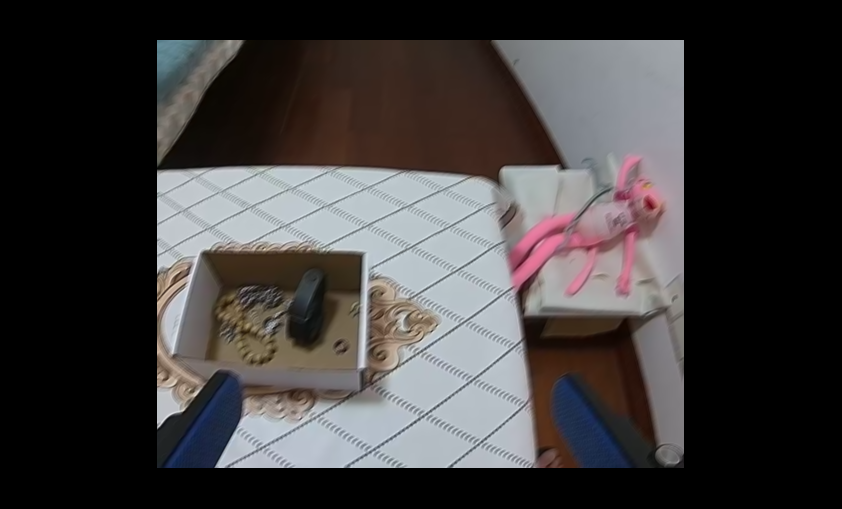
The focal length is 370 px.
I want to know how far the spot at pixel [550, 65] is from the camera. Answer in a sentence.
Relative to the camera, the spot at pixel [550, 65] sits at a depth of 47.7 inches.
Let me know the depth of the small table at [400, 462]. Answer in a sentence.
The distance between the lens and the small table at [400, 462] is 12.2 inches.
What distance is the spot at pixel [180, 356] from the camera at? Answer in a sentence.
The distance between the lens and the spot at pixel [180, 356] is 10.9 inches.
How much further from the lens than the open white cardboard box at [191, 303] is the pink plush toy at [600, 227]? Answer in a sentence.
Measured from the camera, the pink plush toy at [600, 227] sits behind the open white cardboard box at [191, 303] by 19.0 inches.
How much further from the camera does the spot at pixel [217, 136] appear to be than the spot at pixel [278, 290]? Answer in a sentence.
Behind the spot at pixel [278, 290], at a greater camera distance, sits the spot at pixel [217, 136], by 32.1 inches.
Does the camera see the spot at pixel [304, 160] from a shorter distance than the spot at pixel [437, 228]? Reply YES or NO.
NO
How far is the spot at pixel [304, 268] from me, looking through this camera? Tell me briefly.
The spot at pixel [304, 268] sits 14.4 inches from the camera.
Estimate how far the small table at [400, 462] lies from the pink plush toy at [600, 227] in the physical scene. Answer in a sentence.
In the real scene, the pink plush toy at [600, 227] and the small table at [400, 462] are separated by 27.4 inches, point to point.
